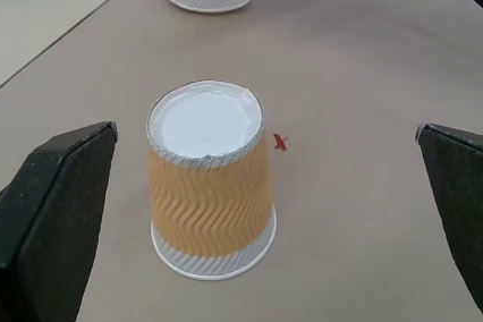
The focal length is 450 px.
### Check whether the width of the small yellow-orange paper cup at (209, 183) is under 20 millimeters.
No.

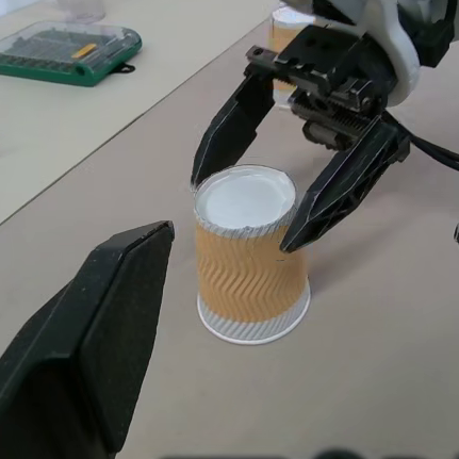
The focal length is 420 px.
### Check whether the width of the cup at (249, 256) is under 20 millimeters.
No.

